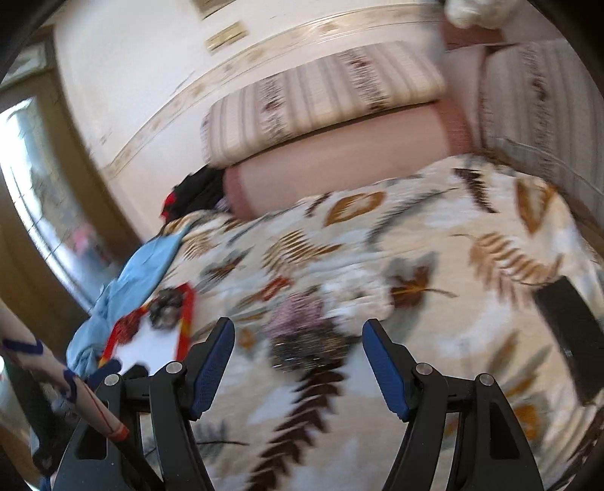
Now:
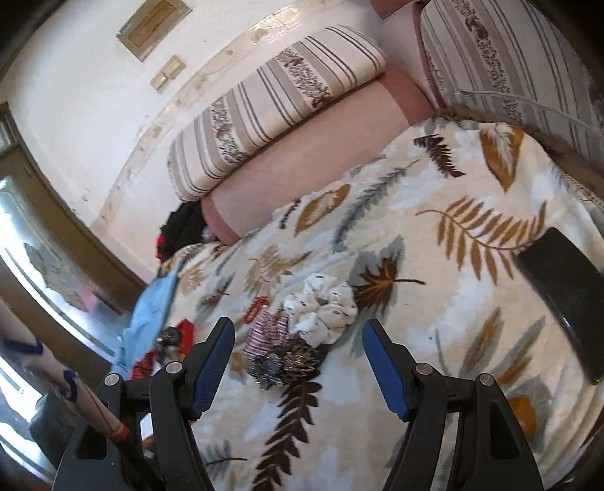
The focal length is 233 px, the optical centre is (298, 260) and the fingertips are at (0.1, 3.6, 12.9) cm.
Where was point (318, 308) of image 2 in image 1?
[353, 299]
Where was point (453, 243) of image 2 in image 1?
[482, 268]
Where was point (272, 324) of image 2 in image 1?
[299, 306]
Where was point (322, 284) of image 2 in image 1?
[360, 277]
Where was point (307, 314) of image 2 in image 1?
[343, 302]
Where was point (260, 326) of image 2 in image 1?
[284, 306]
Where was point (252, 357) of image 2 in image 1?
[271, 336]
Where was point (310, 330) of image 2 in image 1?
[346, 318]
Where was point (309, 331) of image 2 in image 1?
[344, 319]
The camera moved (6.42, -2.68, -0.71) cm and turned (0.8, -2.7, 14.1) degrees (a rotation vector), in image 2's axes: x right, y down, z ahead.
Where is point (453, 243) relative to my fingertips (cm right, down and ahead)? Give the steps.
Match in image 1: (482, 268)
Lens distortion: too large to triangulate
Estimated depth: about 22.6 cm
Right of the camera: about 18.1 cm
Down from the camera: about -2.0 cm
Offset = (right, down, depth) - fingertips = (18.1, -2.0, 22.6) - (0.1, 3.6, 12.9) = (18.0, -5.6, 9.7) cm
Would closing now pinch that exact spot? no
